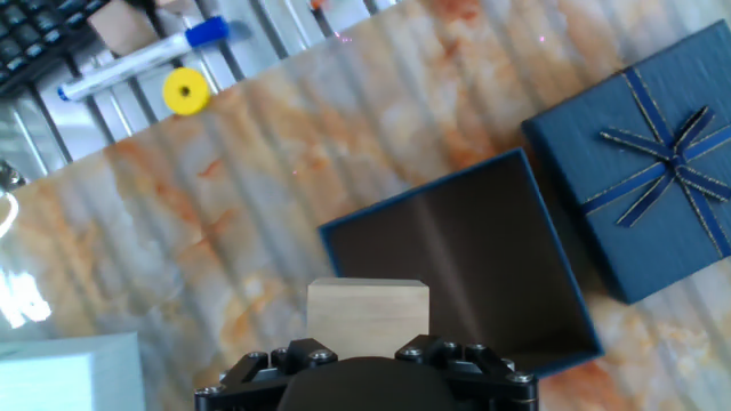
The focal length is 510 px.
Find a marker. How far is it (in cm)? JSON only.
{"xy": [209, 32], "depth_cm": 40.0}
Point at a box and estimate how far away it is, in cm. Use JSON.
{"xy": [460, 234], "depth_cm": 40.6}
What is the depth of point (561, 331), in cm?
40.0
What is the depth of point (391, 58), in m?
0.405
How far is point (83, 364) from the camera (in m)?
0.352
